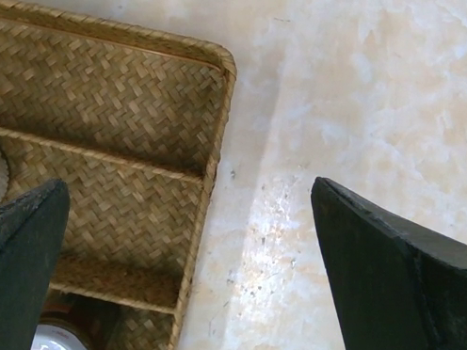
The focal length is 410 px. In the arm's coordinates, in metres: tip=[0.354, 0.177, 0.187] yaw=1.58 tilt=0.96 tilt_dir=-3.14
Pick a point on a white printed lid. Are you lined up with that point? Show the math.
White printed lid: pixel (49, 335)
Going straight down, the gripper lands at: (189, 178)
Offset right in the image ≈ -0.075 m
Offset up in the image ≈ -0.085 m
Image right, in the arm's axes = (cos(yaw), sin(yaw)) = (cos(1.58), sin(1.58)) = (-0.009, 1.000)
Image up, in the arm's axes = (-sin(yaw), cos(yaw)) = (-1.000, -0.009)
Move = offset right · image right + offset up · image up = -0.075 · (-0.009, 1.000) + (-0.085) · (-1.000, -0.009) = (0.086, -0.074) m
Target = tip + move = (0.354, 0.177) + (0.086, -0.074) = (0.440, 0.103) m
Distance to move = √(0.086² + (-0.074)²) = 0.113 m
Lined up (within 0.02 m)? 0.113 ≥ 0.02, so no
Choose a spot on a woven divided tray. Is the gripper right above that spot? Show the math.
Woven divided tray: pixel (96, 95)
Going straight down, the gripper lands at: (189, 178)
Offset right in the image ≈ -0.073 m
Offset up in the image ≈ 0.063 m
Image right, in the arm's axes = (cos(yaw), sin(yaw)) = (cos(1.58), sin(1.58)) = (-0.009, 1.000)
Image up, in the arm's axes = (-sin(yaw), cos(yaw)) = (-1.000, -0.009)
Move = offset right · image right + offset up · image up = -0.073 · (-0.009, 1.000) + 0.063 · (-1.000, -0.009) = (-0.062, -0.074) m
Target = tip + move = (0.354, 0.177) + (-0.062, -0.074) = (0.292, 0.103) m
Distance to move = √((-0.062)² + (-0.074)²) = 0.097 m
Lined up (within 0.02 m)? 0.097 ≥ 0.02, so no
